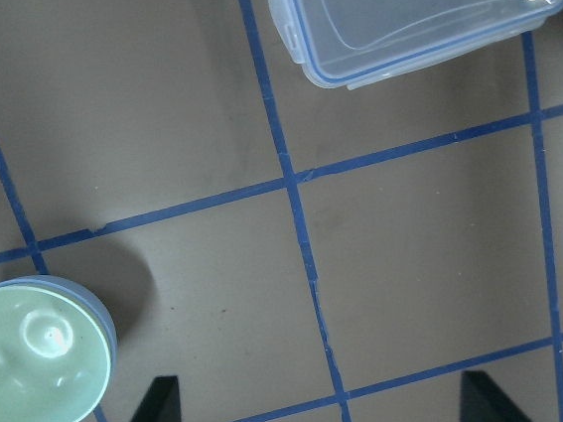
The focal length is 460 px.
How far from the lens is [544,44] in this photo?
41.9 centimetres

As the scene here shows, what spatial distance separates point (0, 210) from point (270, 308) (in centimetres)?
26.7

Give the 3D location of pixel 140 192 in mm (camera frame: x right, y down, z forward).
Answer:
(-129, -17, 425)

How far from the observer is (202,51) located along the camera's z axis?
40.1 cm

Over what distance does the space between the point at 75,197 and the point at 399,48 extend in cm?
30.5

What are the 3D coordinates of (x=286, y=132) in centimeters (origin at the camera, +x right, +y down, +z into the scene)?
(0.5, -7.1, 42.1)

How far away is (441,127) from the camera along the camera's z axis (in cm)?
42.9

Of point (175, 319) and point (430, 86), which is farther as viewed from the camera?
point (175, 319)

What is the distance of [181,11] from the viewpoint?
0.393 m

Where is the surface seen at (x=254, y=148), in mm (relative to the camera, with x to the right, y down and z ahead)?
(-24, -57, 423)

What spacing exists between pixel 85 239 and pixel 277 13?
0.265m

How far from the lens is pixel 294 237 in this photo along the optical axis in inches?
17.48

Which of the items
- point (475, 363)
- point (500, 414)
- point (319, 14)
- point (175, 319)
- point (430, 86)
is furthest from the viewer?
point (475, 363)

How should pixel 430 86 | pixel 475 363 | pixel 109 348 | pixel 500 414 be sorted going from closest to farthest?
pixel 500 414
pixel 109 348
pixel 430 86
pixel 475 363

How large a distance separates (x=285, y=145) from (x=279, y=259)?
110 millimetres

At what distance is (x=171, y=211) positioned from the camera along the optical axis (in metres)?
0.431

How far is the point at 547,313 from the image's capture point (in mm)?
481

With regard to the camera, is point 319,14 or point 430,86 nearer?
point 319,14

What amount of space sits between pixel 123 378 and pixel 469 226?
0.378m

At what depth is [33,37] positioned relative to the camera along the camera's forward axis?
1.279 ft

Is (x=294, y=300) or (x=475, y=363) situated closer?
(x=294, y=300)

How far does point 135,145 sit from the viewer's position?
415mm

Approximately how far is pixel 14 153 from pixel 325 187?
0.280 m
